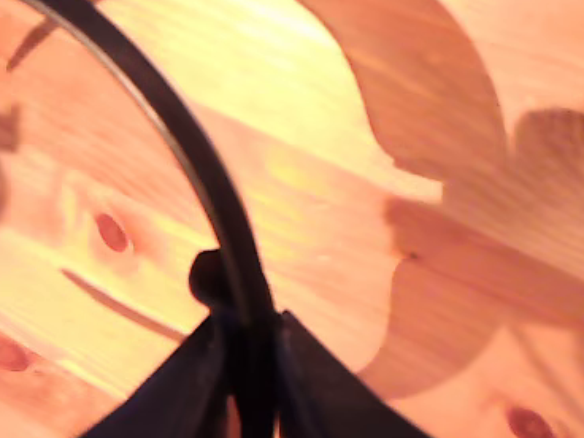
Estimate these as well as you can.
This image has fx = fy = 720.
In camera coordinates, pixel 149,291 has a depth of 273 mm.
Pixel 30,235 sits 282 mm from the camera.
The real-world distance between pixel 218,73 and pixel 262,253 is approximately 64 mm.
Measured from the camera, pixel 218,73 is 228 mm away.
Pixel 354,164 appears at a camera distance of 226 mm.
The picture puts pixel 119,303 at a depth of 280 mm.
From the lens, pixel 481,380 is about 242 mm away.
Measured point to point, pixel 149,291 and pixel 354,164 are 98 mm apart.
